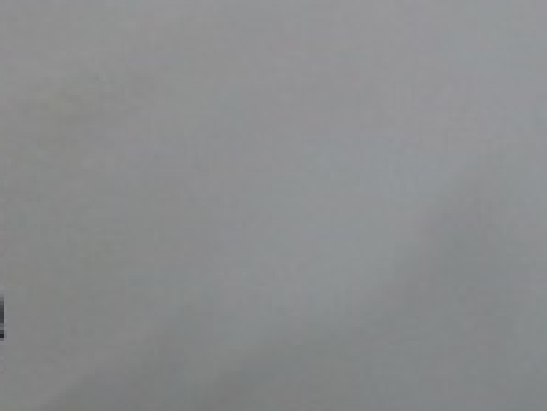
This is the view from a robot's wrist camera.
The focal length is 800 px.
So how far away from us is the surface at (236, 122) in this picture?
approximately 0.156 metres
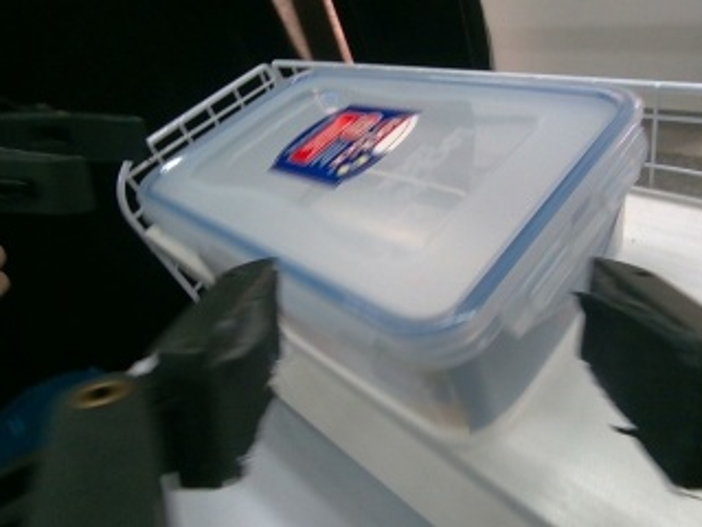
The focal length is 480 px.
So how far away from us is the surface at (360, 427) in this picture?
approximately 0.392 metres
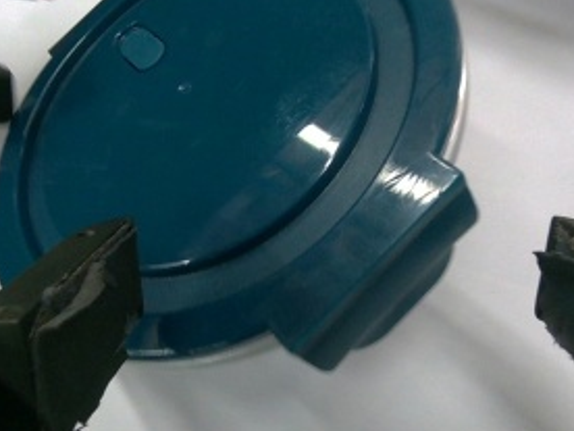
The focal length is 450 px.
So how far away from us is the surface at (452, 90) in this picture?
approximately 0.091 metres
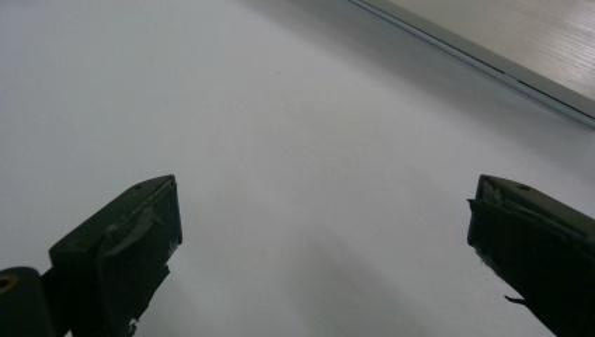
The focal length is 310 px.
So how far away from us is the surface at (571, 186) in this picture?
approximately 0.167 metres
